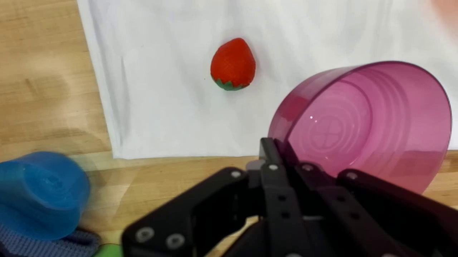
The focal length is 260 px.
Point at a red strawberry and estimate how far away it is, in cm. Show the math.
Location: (233, 68)
Edges: (222, 45), (243, 88)
Apparent span = √((243 - 222)² + (88 - 45)²) = 48 px
Physical span ≈ 4.6 cm
Distance from the camera = focal length · physical span / apparent span = 260 · 4.6 / 48 = 24.9 cm
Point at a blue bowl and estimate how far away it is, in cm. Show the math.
Location: (34, 196)
Edges: (44, 151), (44, 240)
Apparent span = 240 - 151 = 89 px
Physical span ≈ 12.3 cm
Distance from the camera = focal length · physical span / apparent span = 260 · 12.3 / 89 = 35.9 cm
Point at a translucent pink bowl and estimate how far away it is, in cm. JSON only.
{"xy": [361, 119], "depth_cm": 20.2}
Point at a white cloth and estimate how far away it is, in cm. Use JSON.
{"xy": [175, 117], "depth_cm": 31.3}
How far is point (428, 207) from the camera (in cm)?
9.9
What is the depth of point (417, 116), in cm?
17.7
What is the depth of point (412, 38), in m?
0.26
